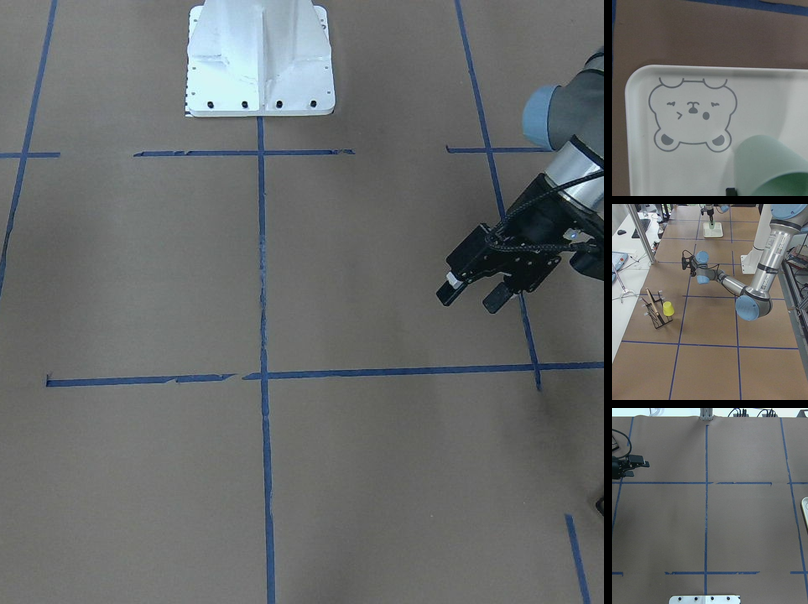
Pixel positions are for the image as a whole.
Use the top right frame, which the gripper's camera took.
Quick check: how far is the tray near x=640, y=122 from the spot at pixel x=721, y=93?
99 millimetres

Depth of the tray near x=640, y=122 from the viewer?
223 millimetres

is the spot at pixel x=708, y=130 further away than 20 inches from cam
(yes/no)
No

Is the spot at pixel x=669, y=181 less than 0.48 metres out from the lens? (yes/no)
Yes

